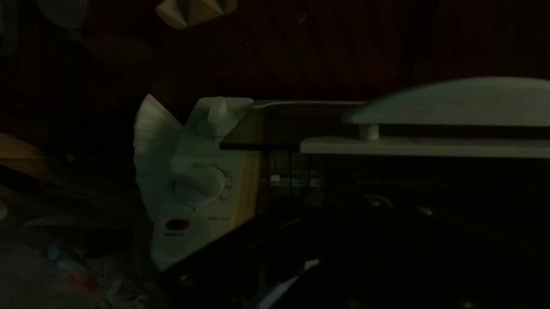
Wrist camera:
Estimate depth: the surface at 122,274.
61.7 cm
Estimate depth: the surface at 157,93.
35.2 cm
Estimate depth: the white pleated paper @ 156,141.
32.9 cm
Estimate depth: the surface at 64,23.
29.3 cm
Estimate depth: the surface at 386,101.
15.7 cm
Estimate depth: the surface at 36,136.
41.2 cm
